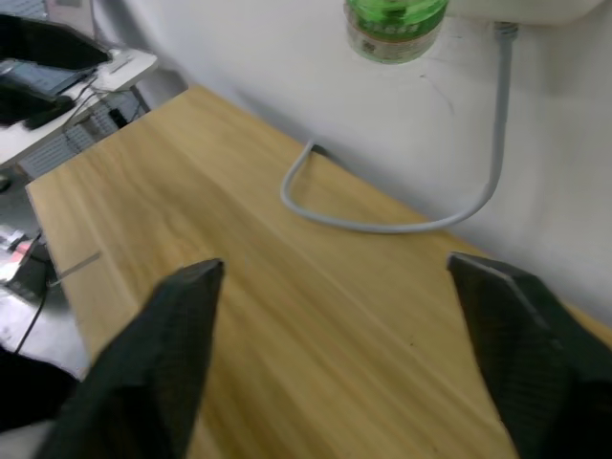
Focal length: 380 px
[request] Determine whether the point at (421, 36) is positioned at a distance of less than 8.6 inches from the camera. Yes or no?
[reply] yes
[request] Depth check: which is nearer the camera, the point at (117, 111) or the point at (385, 440)?
[reply] the point at (385, 440)
[request] Checking: how far is the point at (360, 336) from my camera right now?
[reply] approx. 9.9 inches
